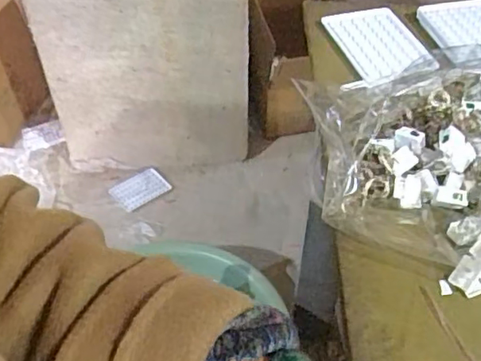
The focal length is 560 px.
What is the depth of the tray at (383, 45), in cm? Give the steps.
Edge pixels: (321, 19), (432, 60)
Physical span ≈ 14.2 cm
Span in pixels = √((432 - 321)² + (60 - 19)²) = 118 px
Distance from the camera = focal length × physical span / span in pixels = 560 × 14.2 / 118 = 67.4 cm
